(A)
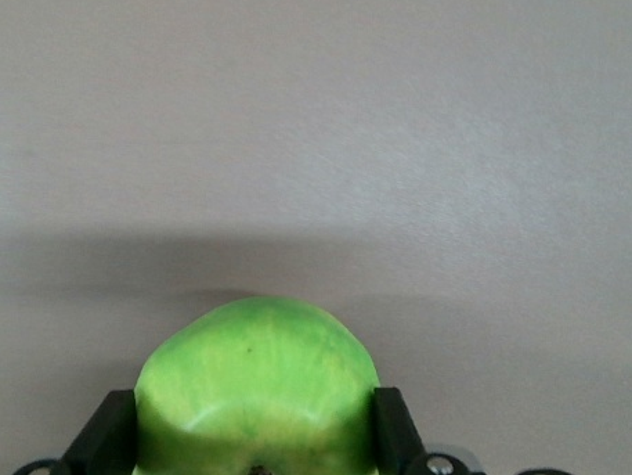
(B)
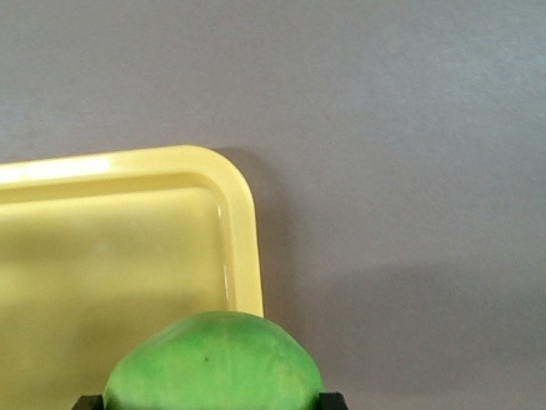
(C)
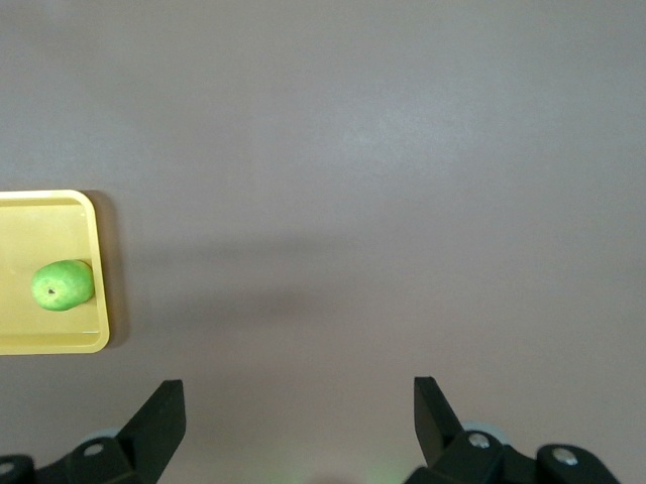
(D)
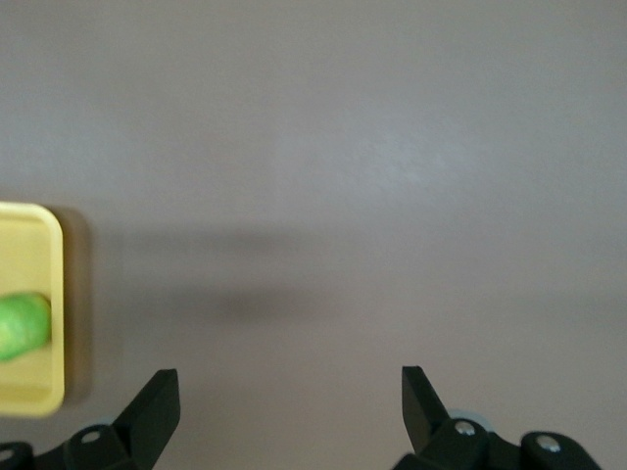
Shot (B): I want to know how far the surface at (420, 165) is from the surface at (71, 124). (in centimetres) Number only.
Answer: 20.7
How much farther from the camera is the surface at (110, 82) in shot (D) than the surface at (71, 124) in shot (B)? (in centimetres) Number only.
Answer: 15.9
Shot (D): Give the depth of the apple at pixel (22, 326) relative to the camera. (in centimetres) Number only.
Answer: 42.7
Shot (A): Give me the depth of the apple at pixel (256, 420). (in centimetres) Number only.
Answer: 13.9
